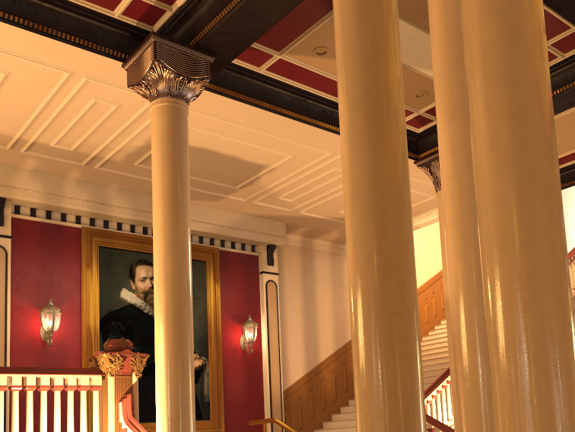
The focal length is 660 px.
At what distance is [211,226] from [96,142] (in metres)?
3.00

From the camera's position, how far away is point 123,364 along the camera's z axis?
22.6 ft

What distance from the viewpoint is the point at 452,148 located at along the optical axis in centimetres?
405

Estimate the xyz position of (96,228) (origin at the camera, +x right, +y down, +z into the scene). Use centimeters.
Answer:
(-308, 24, 1115)

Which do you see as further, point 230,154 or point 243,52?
point 230,154

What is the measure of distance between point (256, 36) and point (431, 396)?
5899mm

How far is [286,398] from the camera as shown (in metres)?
12.7

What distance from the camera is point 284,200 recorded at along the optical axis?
1207 cm

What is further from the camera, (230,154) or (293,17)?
(230,154)

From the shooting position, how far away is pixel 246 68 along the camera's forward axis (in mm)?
7778

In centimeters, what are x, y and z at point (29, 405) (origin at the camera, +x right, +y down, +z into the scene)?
(-246, 181, 631)

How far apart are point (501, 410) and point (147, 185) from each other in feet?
30.5

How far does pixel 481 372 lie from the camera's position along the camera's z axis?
11.7 ft

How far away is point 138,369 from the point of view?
696 centimetres

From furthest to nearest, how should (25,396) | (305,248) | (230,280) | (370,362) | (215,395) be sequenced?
(305,248) → (230,280) → (215,395) → (25,396) → (370,362)

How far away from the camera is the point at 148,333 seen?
11133 mm

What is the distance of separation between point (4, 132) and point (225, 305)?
4.72 metres

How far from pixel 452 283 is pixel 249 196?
321 inches

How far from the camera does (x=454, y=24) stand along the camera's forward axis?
4253 mm

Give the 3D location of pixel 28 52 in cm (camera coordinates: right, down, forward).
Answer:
(-272, -164, 763)

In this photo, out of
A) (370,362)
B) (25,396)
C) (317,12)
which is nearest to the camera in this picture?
(370,362)

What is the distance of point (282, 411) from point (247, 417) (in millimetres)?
747

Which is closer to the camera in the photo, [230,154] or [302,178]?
[230,154]
